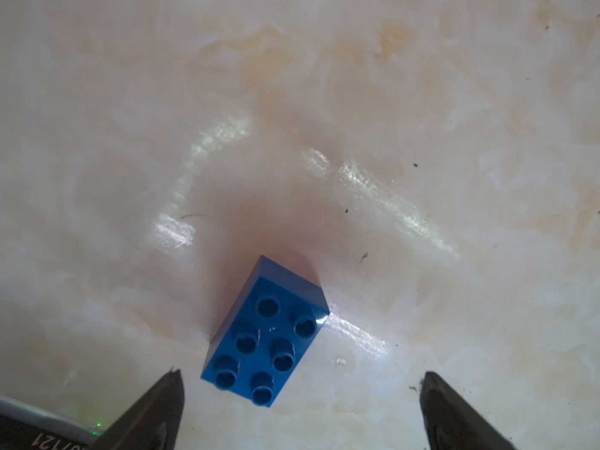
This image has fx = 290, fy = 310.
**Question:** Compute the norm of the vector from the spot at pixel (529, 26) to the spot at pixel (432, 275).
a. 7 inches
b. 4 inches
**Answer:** b. 4 inches

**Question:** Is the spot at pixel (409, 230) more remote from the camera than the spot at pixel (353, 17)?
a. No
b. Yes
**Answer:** b. Yes

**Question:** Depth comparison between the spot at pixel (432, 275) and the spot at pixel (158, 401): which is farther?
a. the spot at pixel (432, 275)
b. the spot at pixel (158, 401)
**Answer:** a. the spot at pixel (432, 275)

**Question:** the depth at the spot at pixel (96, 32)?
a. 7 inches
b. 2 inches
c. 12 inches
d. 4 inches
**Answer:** d. 4 inches

